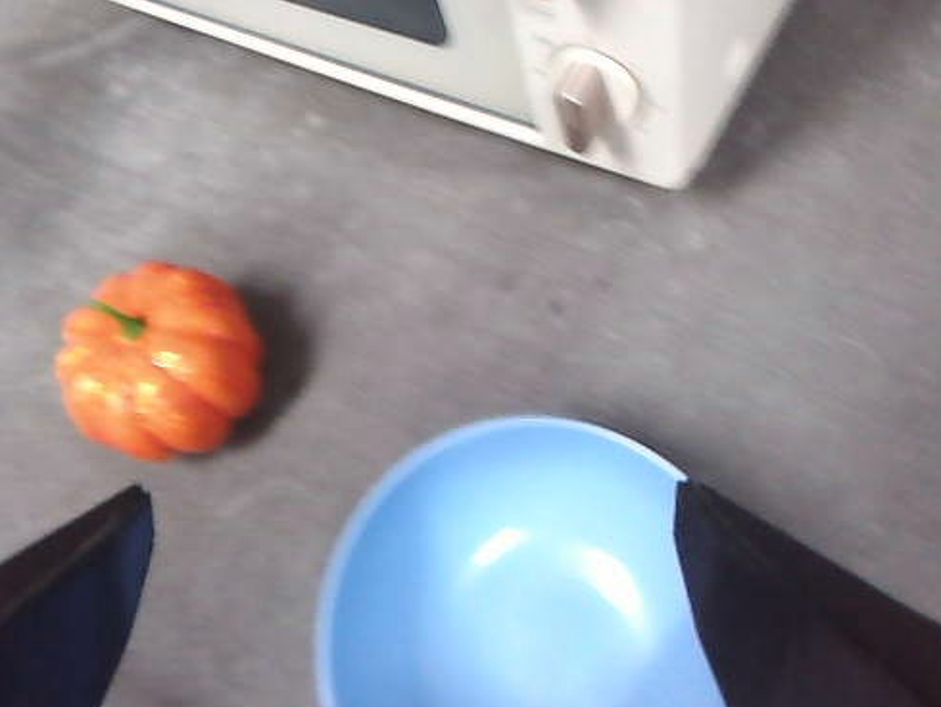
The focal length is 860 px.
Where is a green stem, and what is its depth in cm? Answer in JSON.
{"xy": [131, 325], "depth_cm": 34.9}
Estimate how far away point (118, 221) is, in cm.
45.4
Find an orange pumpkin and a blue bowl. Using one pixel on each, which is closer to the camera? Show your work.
Orange pumpkin: at (160, 358), depth ≈ 34.4 cm
Blue bowl: at (506, 613), depth ≈ 30.7 cm
Depths: 30.7 < 34.4
Closer to the camera: blue bowl
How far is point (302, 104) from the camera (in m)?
0.458
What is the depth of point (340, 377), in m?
0.377
